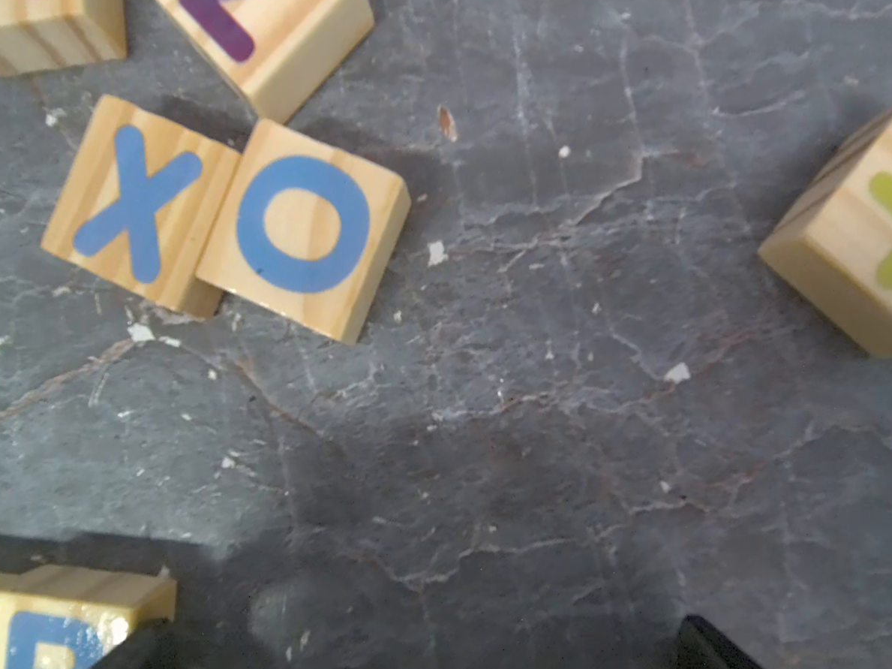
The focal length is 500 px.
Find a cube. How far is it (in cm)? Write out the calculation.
Pixel: (130, 224)
Endpoints: (122, 286), (189, 131)
Size in pixels = √((189 - 122)² + (286 - 131)²) = 169 px
True size ≈ 3.0 cm
Distance from the camera = focal length × true size / size in pixels = 500 × 3.0 / 169 = 8.9 cm
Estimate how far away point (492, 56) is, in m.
0.105
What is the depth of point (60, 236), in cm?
9.4
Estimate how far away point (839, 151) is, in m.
0.097
